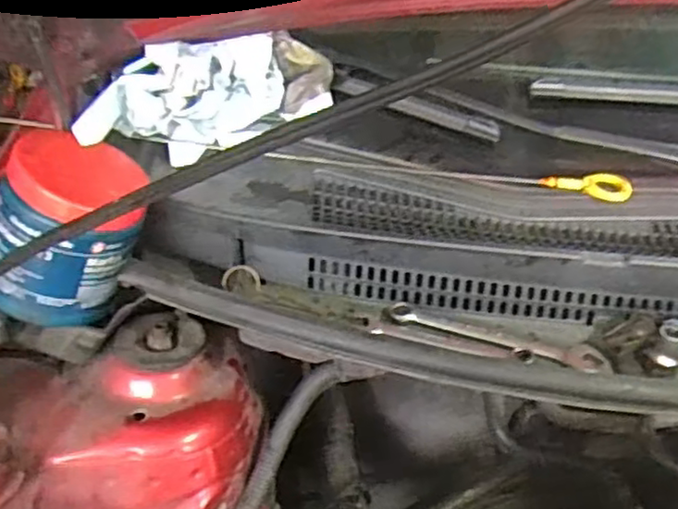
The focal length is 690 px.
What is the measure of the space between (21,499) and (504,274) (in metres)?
0.375

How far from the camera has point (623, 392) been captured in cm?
41.7

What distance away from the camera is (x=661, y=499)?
608mm

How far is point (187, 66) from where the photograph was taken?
0.527 metres

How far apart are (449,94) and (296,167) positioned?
149 mm

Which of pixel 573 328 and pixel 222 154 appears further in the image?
pixel 222 154

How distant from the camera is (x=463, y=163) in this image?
1.889ft

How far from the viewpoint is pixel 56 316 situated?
0.472 metres

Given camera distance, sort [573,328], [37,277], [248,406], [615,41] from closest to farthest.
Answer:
[37,277] < [573,328] < [248,406] < [615,41]

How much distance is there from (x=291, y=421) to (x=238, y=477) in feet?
0.197

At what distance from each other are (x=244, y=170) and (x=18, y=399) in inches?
9.55

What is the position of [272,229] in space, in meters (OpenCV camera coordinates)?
(-0.050, -0.019, 0.518)

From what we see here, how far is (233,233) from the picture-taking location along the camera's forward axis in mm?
527

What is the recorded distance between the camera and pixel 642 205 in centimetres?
55.5

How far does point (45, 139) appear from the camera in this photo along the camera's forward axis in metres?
0.467

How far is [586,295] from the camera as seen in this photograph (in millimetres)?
502

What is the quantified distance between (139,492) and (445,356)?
24.0 centimetres

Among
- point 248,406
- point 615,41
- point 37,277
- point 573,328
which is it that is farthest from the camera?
point 615,41

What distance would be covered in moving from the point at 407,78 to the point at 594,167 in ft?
0.577

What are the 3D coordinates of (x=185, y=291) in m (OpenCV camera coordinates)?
(-0.107, 0.025, 0.479)

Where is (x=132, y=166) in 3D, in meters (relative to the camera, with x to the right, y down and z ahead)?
(-0.148, -0.064, 0.494)

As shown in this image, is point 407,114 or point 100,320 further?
point 407,114

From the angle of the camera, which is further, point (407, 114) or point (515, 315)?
point (407, 114)
